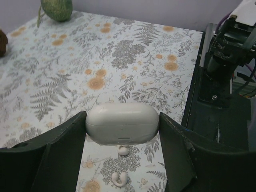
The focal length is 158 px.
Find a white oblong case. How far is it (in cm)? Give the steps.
Position in the image: (122, 124)
Endpoints: (85, 124), (159, 123)
Span in pixels = √((159 - 85)² + (124 - 123)²) = 74 px
Physical span ≈ 6.3 cm
Distance = focal length × physical span / span in pixels = 158 × 6.3 / 74 = 13.5 cm
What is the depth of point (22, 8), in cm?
66.8
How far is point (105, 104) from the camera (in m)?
0.140
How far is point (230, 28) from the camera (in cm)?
30.6
